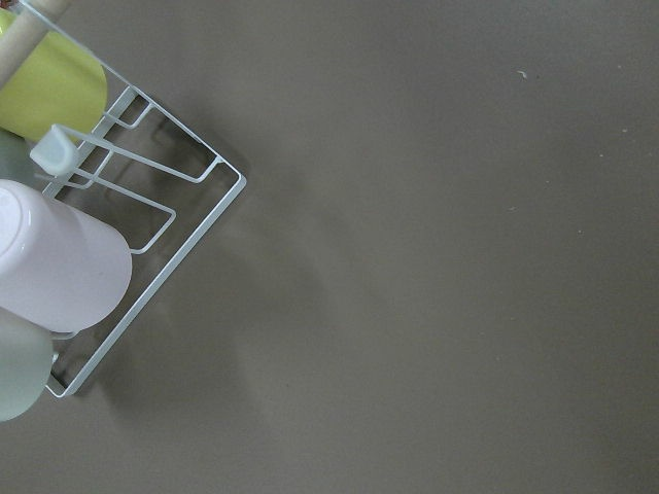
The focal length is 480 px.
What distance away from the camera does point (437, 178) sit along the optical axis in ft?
1.204

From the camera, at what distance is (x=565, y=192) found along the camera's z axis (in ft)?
1.153

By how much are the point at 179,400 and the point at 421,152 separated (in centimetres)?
27.1

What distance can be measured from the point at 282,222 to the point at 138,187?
128 mm

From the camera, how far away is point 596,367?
0.333 meters

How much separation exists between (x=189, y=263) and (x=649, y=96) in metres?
0.372

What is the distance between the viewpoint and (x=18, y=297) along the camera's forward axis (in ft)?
0.830

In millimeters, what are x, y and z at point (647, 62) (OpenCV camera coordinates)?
(236, -140, 354)

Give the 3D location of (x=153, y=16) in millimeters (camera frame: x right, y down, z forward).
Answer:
(-156, -206, 422)

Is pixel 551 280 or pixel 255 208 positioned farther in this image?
pixel 255 208

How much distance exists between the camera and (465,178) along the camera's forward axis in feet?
1.193

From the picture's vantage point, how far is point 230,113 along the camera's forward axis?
400mm

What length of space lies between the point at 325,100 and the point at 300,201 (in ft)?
0.280

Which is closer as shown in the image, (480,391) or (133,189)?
(480,391)

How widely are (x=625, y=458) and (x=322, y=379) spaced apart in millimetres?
214

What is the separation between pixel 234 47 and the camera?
0.407 meters

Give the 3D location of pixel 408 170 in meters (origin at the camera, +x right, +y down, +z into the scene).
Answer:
(0.061, -0.062, 0.371)

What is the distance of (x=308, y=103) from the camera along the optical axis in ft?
1.282

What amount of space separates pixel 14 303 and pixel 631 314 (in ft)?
1.277

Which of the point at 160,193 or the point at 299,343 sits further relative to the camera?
the point at 160,193

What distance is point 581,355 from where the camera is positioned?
336mm
